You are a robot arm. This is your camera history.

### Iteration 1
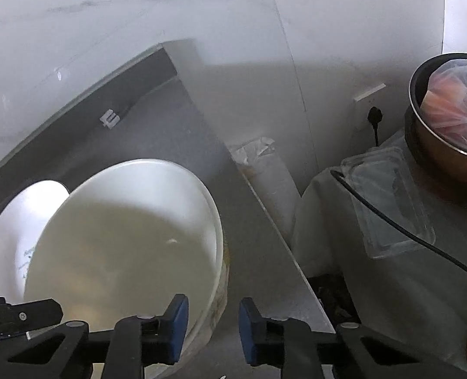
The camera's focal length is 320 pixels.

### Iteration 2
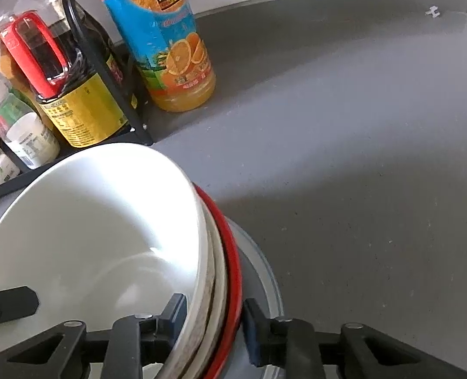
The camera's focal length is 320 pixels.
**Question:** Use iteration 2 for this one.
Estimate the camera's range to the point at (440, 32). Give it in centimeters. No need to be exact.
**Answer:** The depth is 40cm.

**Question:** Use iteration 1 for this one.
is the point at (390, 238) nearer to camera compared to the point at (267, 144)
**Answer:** Yes

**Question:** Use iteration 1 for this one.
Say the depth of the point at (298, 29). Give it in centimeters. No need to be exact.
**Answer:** Estimated at 44cm.

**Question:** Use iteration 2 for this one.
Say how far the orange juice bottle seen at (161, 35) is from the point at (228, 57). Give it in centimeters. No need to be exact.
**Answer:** About 16cm apart.

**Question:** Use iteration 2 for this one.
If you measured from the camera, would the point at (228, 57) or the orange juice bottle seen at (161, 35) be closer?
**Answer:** I'd say the orange juice bottle seen at (161, 35).

